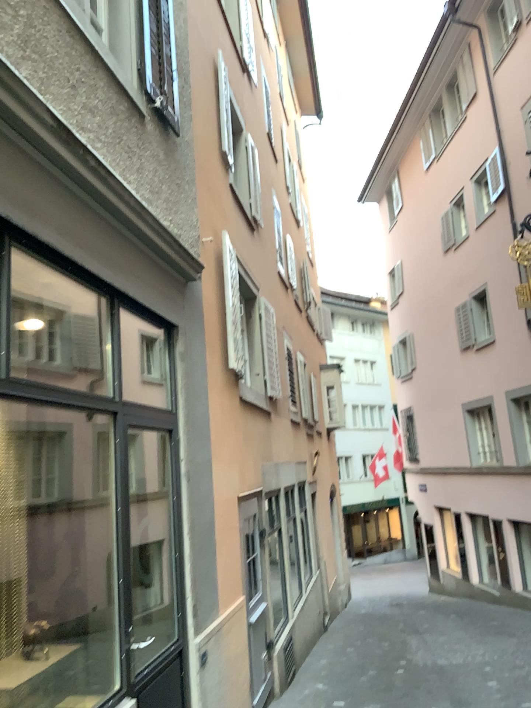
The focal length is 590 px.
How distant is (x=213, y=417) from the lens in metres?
4.82

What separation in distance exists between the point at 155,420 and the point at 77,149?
177 centimetres

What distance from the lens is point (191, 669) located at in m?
4.05

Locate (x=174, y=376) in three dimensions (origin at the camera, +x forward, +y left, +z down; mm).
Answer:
(4605, 717, 187)

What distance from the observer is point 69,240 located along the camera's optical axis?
9.89 feet

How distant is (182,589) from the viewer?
4.28 m

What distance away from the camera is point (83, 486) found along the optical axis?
4.78 m

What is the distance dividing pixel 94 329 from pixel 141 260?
777mm

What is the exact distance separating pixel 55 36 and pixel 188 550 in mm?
3350

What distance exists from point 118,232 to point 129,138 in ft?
2.48

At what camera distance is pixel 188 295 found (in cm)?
472

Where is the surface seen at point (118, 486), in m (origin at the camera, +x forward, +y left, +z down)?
(3.30, 0.82, 0.75)

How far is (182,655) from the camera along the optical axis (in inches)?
160

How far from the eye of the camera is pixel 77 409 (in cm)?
298

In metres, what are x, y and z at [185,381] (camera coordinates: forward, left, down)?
(4.72, 0.65, 0.24)

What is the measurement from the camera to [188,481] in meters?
4.53
